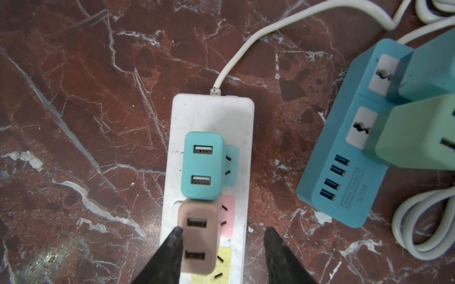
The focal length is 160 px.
Scanning the image from right to left, is the tan USB plug passed before the blue power strip?
No.
If this photo were rotated 180 degrees, would the blue power strip end up left of centre?
Yes.
Scanning upward from the bottom edge of the image, which of the teal USB charger or the tan USB plug do you hit first?
The tan USB plug.
